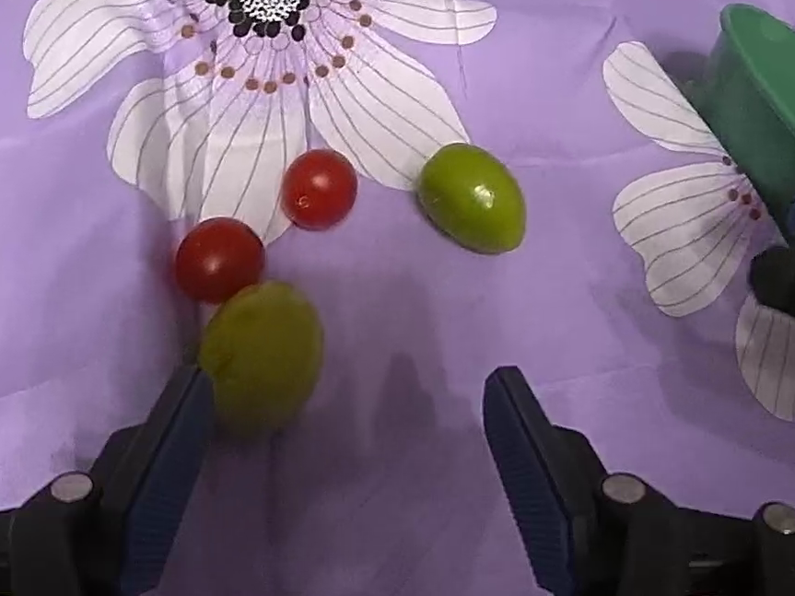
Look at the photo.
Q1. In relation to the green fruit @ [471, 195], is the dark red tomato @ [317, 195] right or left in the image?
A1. Left.

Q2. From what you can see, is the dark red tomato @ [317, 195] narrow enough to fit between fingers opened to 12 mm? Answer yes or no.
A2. No.

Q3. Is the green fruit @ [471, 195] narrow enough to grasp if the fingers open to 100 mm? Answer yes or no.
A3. Yes.

